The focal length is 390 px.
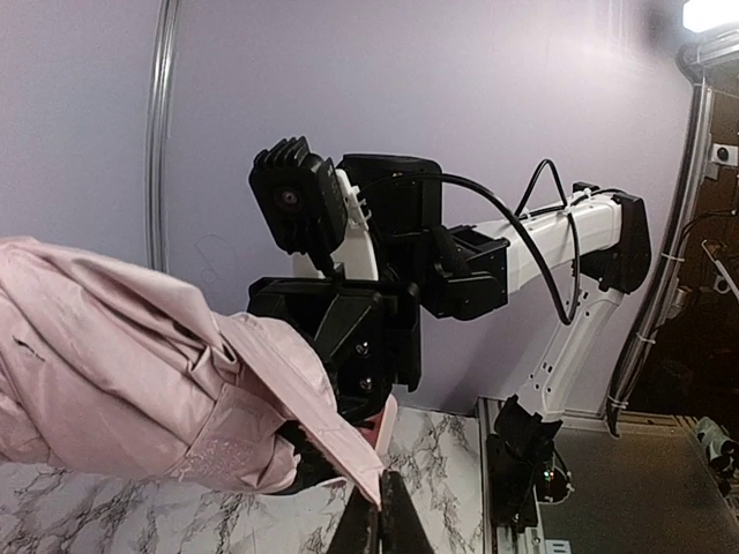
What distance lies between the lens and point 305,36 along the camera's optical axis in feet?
1.944

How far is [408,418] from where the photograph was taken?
0.666 metres

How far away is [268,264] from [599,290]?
0.584 meters

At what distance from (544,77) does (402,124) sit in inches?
10.08

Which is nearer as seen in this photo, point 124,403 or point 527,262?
point 124,403

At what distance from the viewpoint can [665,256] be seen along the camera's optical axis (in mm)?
575

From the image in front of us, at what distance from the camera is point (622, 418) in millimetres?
694

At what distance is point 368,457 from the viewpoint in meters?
0.093

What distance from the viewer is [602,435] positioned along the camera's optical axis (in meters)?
0.644

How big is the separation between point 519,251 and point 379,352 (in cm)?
18.6

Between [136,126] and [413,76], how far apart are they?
55.1 cm

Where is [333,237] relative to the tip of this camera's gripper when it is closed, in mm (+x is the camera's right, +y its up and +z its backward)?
(-22, 76, -89)

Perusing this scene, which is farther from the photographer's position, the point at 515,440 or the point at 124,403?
the point at 515,440

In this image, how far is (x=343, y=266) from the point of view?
0.211m

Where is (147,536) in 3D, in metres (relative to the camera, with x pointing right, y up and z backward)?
(-0.285, -0.311, -0.356)

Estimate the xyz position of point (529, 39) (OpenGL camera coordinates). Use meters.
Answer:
(0.253, 0.406, -0.524)

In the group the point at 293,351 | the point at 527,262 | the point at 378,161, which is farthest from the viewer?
the point at 527,262

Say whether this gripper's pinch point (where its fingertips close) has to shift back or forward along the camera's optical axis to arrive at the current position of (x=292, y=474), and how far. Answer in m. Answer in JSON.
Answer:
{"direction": "forward", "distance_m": 0.046}

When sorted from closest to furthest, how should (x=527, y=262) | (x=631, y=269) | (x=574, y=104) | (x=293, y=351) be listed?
(x=293, y=351) → (x=527, y=262) → (x=631, y=269) → (x=574, y=104)

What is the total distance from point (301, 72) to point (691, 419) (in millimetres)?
1124

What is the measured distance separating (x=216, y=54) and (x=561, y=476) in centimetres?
99.3

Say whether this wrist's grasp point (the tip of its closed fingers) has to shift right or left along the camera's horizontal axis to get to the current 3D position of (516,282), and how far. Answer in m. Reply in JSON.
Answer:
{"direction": "right", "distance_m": 0.122}

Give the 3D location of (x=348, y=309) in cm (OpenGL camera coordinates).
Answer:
(-1.4, -1.2, -18.3)

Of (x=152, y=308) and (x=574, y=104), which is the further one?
(x=574, y=104)

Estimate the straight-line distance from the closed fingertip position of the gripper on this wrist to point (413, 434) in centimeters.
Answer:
57.4

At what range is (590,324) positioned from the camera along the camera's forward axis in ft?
1.398

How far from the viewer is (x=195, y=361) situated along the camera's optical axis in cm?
9.2
